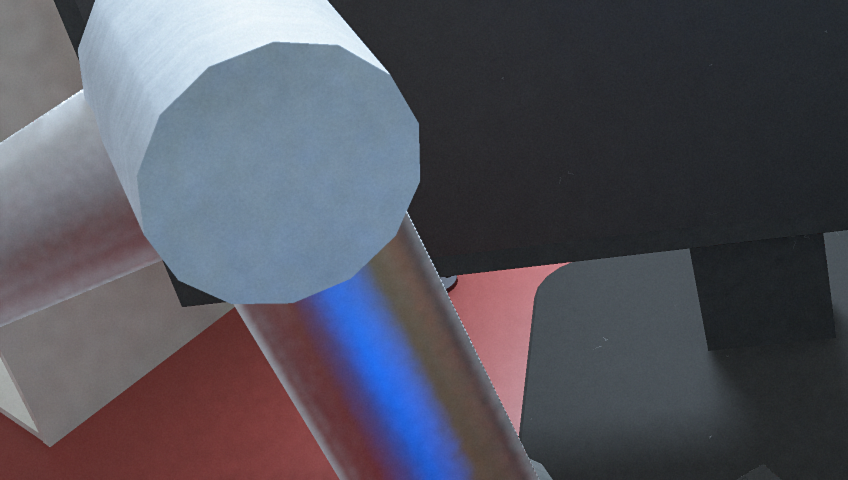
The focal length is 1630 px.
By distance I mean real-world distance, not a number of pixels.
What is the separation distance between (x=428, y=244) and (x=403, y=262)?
0.290 metres

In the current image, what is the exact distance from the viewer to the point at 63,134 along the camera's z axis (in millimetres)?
407

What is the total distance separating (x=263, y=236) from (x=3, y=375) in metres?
0.516

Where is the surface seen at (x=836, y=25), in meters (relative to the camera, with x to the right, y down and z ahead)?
(0.153, -0.079, 0.603)

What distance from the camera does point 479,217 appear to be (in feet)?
2.220

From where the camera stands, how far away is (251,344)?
819 mm

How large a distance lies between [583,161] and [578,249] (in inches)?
1.77

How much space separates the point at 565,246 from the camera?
0.681 metres

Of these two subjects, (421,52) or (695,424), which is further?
(695,424)

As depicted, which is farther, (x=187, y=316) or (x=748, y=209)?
(x=187, y=316)

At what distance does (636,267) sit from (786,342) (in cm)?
9.4

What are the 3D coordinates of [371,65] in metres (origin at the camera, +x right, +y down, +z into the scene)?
(-0.011, -0.038, 0.350)

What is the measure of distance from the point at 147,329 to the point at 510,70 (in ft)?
0.894

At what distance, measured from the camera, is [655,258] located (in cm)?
78.0

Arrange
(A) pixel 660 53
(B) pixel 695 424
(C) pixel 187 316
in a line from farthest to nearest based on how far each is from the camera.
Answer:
(C) pixel 187 316 → (B) pixel 695 424 → (A) pixel 660 53

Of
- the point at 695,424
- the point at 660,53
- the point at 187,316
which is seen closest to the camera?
the point at 660,53

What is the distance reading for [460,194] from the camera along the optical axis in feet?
2.200

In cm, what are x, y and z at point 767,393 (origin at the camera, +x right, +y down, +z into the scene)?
(14.5, 6.5, 68.7)

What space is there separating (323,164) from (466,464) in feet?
0.361

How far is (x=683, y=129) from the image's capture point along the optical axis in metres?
0.638

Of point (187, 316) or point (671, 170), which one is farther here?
point (187, 316)

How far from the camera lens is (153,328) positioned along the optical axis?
0.815 m

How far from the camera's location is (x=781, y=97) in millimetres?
624
